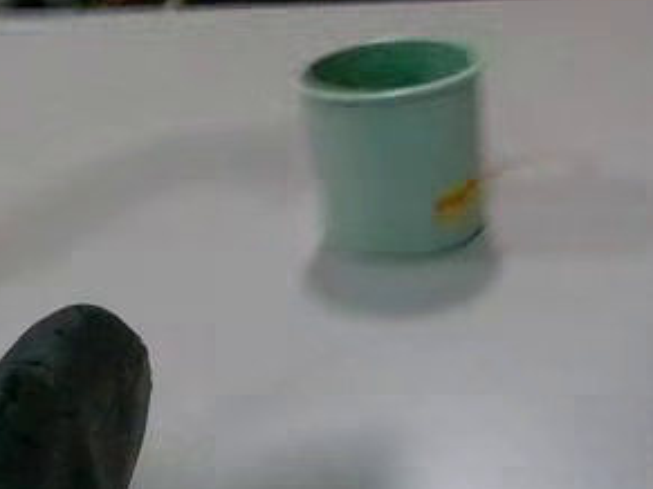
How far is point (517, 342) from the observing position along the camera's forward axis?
0.34 metres

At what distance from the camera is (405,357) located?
13.38 inches

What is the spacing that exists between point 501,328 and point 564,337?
25 mm

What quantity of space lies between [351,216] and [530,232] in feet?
0.27

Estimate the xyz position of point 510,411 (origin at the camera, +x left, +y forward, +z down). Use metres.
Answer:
(-0.063, 0.304, 0.058)

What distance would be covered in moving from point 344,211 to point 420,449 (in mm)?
140

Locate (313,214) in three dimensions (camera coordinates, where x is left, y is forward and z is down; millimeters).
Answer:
(6, 454, -14)

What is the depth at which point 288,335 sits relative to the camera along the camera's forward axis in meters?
0.36

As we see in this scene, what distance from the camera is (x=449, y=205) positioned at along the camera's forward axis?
0.39 meters

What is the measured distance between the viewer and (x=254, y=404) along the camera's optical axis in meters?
0.33

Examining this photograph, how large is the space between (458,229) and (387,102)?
74mm

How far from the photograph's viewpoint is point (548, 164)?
0.46m

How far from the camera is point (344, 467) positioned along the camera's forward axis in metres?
0.29

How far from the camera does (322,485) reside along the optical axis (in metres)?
0.29

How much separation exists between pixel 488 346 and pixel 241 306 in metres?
0.11

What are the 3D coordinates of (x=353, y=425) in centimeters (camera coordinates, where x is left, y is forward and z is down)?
(-0.9, 31.1, 6.3)

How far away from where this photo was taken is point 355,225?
1.332ft
